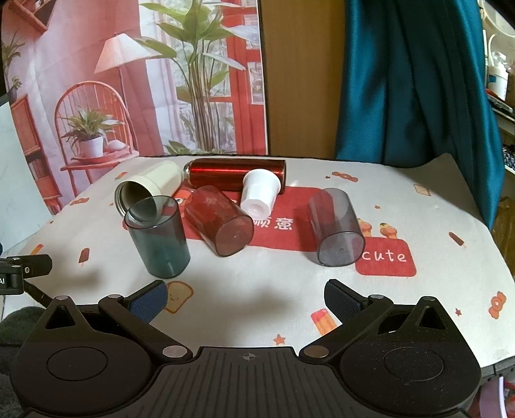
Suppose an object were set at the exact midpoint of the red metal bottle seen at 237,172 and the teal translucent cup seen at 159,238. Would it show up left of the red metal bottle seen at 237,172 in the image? yes
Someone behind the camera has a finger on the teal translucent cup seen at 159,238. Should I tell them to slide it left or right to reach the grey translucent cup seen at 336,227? right
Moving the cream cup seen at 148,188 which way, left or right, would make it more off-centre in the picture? left
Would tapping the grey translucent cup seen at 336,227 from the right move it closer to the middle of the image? yes
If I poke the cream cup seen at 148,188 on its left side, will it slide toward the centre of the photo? yes
